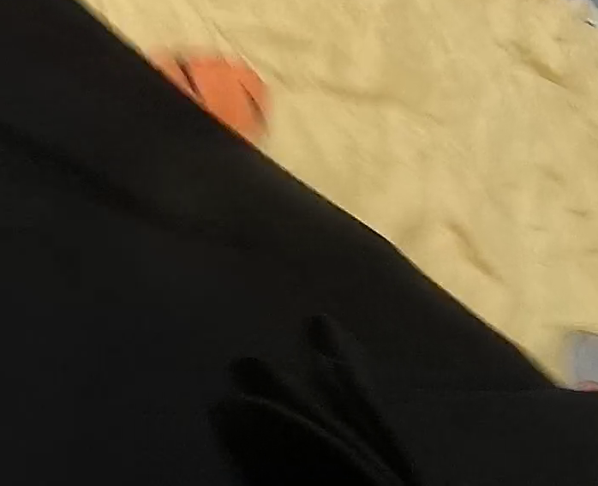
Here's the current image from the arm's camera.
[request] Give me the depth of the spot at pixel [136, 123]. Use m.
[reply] 0.153 m
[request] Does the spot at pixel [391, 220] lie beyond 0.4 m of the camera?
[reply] Nope
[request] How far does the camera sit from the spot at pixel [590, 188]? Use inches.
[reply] 15.8 in
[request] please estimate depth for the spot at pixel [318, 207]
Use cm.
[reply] 18.6 cm
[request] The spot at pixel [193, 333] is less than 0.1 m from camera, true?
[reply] Nope
